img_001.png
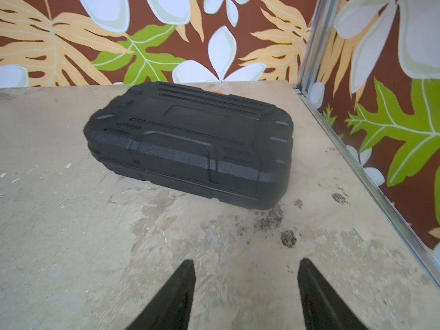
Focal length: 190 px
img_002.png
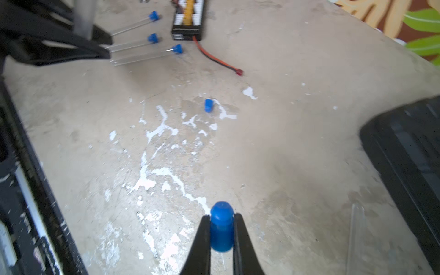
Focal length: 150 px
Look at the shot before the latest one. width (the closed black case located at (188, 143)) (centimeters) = 14.3
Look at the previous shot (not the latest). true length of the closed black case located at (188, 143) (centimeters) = 24.1
